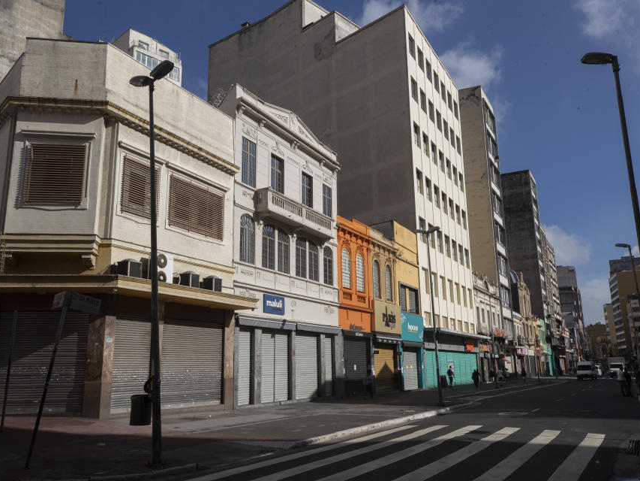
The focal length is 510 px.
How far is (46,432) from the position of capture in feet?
41.4

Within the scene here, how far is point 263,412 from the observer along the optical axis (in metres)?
19.1

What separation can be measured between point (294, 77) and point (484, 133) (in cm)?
2760

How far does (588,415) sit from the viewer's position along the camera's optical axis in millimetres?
17020

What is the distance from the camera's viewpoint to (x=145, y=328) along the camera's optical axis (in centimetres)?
1774

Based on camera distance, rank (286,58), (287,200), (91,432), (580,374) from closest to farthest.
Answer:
(91,432) → (287,200) → (286,58) → (580,374)

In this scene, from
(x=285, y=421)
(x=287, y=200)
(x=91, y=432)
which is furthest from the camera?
(x=287, y=200)

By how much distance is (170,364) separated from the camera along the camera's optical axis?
18.4 metres

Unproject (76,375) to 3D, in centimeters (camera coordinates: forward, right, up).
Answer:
(1586, -750, -415)

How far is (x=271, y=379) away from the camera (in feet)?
75.8

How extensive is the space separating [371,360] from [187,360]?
14493 mm

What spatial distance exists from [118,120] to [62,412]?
9656mm

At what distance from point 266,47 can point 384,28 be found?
419 inches

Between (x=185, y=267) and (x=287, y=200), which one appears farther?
(x=287, y=200)

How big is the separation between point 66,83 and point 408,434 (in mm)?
15529

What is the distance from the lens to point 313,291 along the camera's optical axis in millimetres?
26578

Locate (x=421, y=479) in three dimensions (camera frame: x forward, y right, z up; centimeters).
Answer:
(770, 152, -357)

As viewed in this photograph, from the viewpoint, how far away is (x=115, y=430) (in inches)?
522

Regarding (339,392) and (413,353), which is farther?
(413,353)

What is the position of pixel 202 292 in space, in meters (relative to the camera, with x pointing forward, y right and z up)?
(18.38, -4.21, -1.86)

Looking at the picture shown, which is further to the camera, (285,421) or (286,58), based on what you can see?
(286,58)

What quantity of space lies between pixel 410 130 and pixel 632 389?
2337cm

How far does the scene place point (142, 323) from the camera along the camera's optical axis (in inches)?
693
